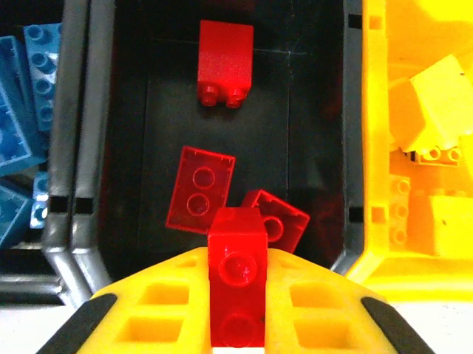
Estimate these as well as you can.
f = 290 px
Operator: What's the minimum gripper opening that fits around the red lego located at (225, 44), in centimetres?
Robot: 3.1 centimetres
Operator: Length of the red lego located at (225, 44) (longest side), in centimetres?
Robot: 4.6 centimetres
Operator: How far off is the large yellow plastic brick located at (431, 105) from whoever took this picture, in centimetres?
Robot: 15.0 centimetres
